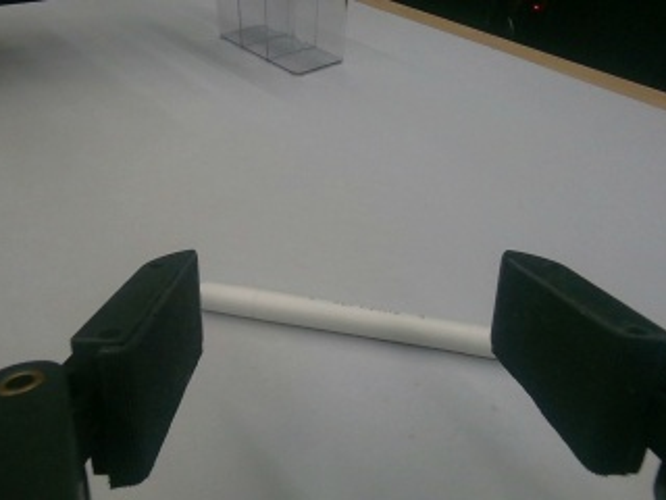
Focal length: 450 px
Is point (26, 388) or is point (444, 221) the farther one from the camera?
point (444, 221)
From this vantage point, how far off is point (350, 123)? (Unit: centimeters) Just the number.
34.0
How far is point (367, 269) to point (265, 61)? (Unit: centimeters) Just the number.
27.3
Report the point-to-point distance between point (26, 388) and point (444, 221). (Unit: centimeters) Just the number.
23.3
